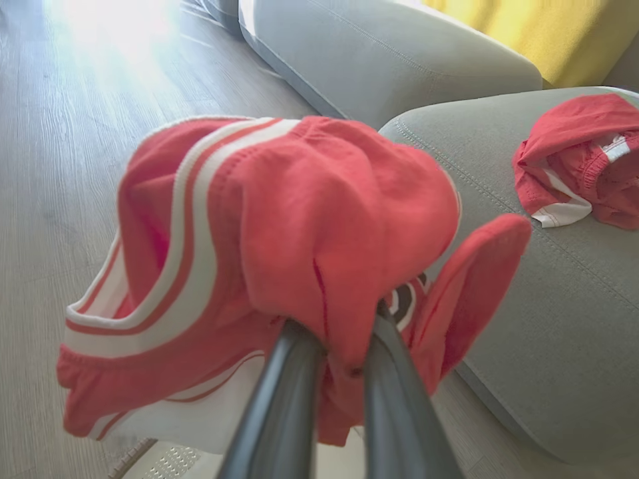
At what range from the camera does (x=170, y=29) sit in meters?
1.520

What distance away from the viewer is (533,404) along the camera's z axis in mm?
391

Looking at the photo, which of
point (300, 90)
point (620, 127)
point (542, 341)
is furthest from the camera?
point (300, 90)

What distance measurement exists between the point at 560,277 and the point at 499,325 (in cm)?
9.9

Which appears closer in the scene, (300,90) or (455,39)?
(455,39)

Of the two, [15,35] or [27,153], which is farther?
[15,35]

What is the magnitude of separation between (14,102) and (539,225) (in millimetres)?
1326

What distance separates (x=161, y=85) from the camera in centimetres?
114.1

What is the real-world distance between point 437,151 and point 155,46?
1.409 metres

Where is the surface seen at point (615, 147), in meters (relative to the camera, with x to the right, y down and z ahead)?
(0.297, -0.093, 0.294)

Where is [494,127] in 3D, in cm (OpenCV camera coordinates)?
(26.5, -17.0, 46.8)

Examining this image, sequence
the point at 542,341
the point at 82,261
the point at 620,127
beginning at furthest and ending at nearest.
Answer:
the point at 82,261, the point at 542,341, the point at 620,127

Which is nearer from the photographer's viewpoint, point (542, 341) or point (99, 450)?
point (542, 341)

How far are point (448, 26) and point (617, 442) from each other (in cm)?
101.5

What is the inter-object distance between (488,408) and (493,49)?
887mm

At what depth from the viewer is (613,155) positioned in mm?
293

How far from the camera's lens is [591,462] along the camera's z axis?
372mm

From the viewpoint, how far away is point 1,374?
490 millimetres

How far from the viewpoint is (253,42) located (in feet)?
4.402

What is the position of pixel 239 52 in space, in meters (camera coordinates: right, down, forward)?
(-0.352, -0.827, 1.444)

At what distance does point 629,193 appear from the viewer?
1.062 feet

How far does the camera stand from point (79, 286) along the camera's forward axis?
600 millimetres

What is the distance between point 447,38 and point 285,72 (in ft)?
1.992
